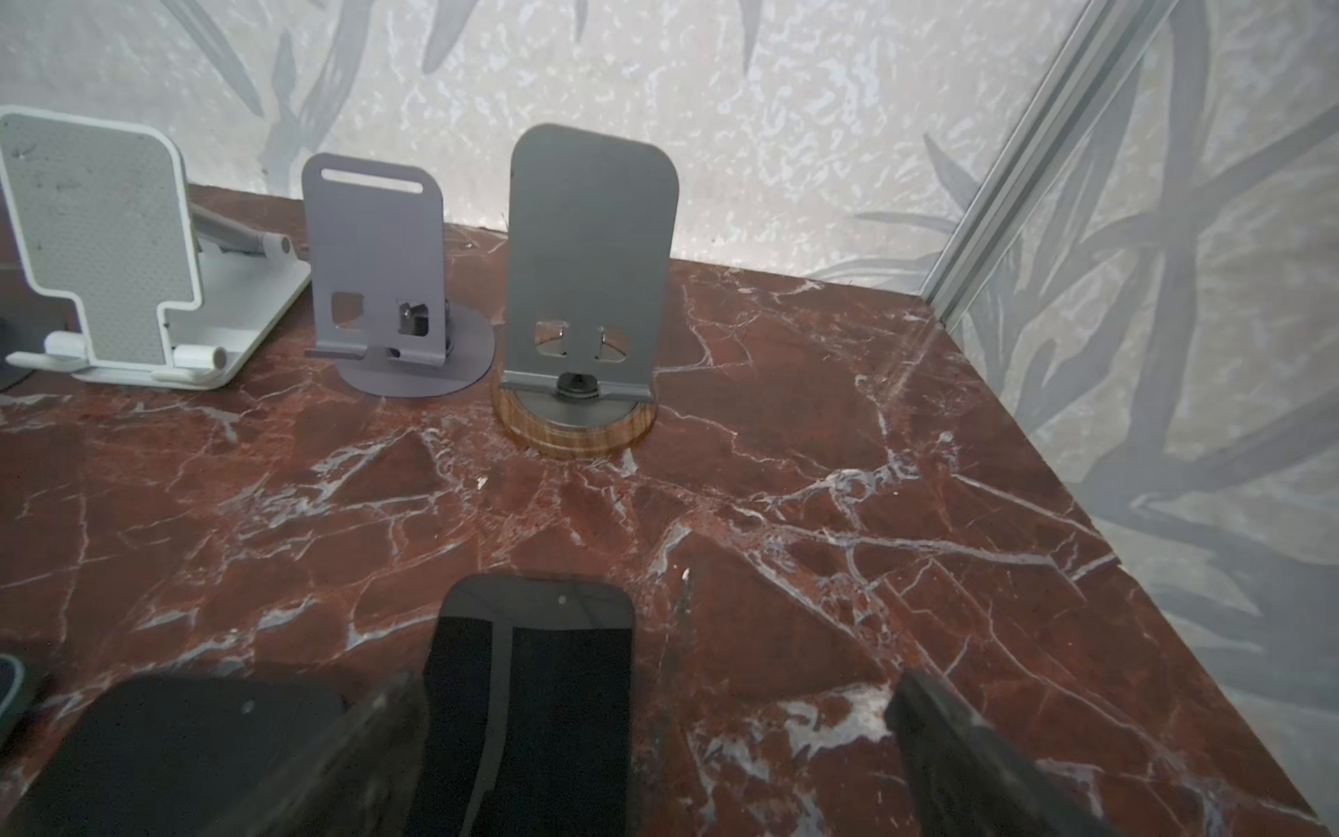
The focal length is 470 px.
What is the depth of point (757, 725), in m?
0.171
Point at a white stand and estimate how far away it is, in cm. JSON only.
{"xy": [109, 238], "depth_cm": 20.0}
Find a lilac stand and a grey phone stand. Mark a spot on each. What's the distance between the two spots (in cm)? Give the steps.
Lilac stand: pixel (377, 270), depth: about 21.7 cm
Grey phone stand: pixel (588, 291), depth: about 20.7 cm
Offset in the image plane: about 9.9 cm
Depth offset = 21.7 - 20.7 = 1.0 cm
Distance = sqrt(offset in the image plane^2 + depth offset^2) = sqrt(9.9^2 + 1.0^2) = 10.0 cm
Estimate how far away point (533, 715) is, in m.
0.155
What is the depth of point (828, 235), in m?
0.440
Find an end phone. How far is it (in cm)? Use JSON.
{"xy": [535, 688], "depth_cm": 16.0}
